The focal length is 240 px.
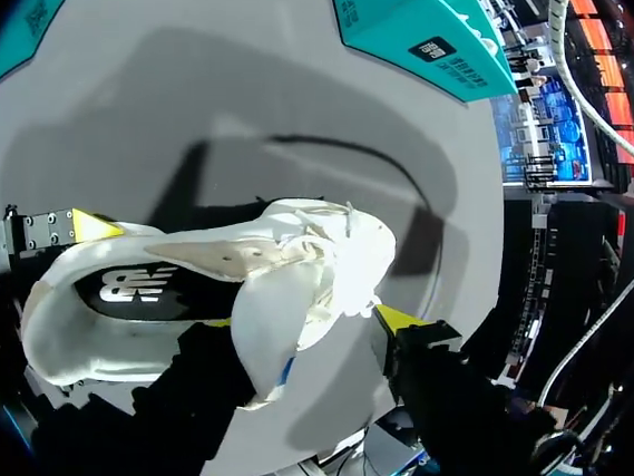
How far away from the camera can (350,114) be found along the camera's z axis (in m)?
0.24

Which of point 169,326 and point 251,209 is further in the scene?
point 251,209

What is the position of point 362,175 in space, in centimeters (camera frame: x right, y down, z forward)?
(5.1, -7.0, 25.7)

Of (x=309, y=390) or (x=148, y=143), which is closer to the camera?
(x=148, y=143)

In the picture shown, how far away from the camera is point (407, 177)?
298 mm

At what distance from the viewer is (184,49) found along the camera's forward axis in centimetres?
14.0

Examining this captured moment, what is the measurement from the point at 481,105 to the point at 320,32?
543 millimetres

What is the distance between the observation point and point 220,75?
0.17 meters

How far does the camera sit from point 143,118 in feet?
0.45

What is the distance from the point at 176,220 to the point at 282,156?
0.11 metres

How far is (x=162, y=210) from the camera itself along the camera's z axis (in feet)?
0.53

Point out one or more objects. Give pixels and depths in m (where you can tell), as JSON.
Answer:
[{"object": "white tongue", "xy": [311, 288]}, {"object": "dark insole", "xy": [138, 289], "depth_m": 0.120}]

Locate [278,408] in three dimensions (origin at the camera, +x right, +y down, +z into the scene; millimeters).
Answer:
(-48, 209, 231)

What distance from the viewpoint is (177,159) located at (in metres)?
0.16

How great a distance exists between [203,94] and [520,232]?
2266 millimetres

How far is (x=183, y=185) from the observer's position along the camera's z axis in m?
0.17

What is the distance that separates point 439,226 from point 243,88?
342 mm

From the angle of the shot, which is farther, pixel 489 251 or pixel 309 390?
pixel 489 251
